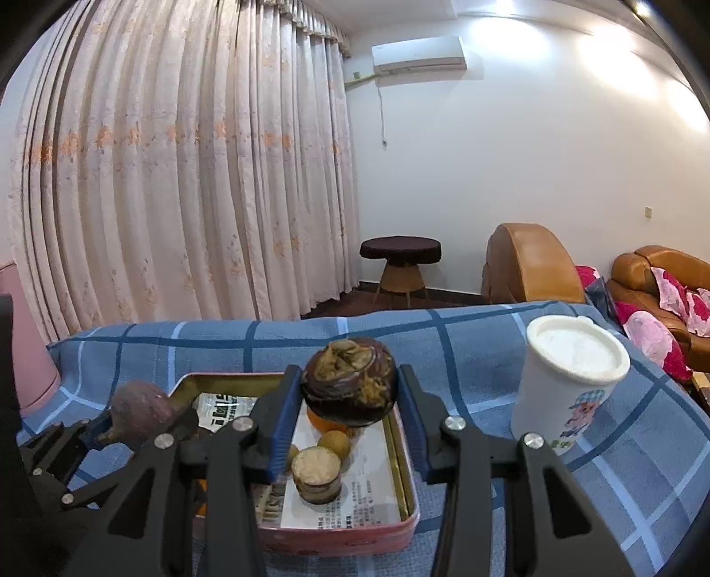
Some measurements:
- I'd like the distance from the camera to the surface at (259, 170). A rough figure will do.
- 53 inches
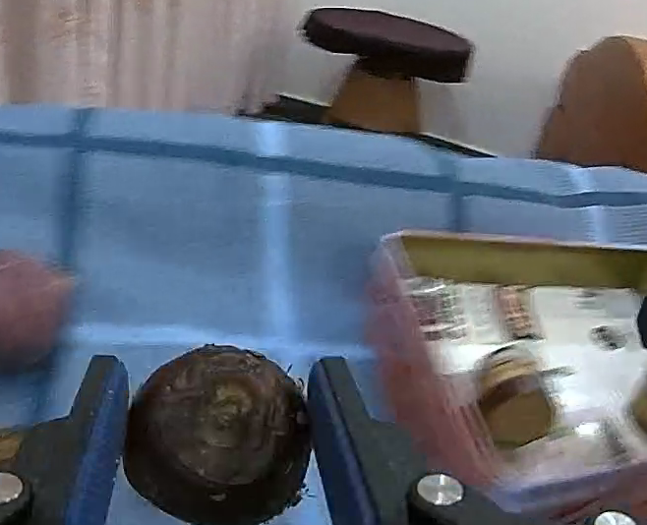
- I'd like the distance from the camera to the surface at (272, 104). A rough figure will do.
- 102 inches
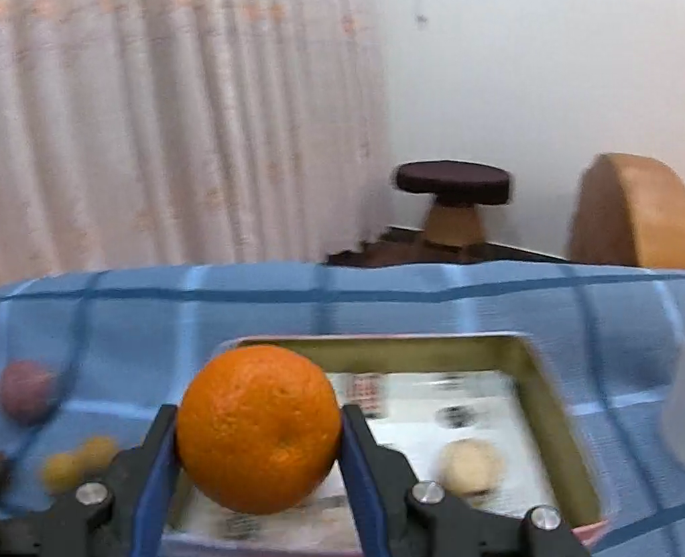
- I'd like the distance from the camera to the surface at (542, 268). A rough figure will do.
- 12 inches
